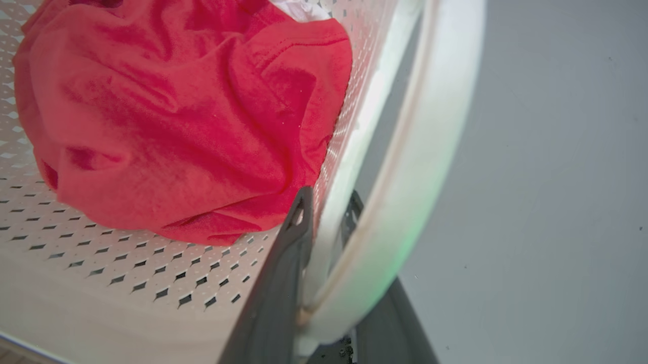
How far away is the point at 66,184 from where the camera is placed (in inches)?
6.46
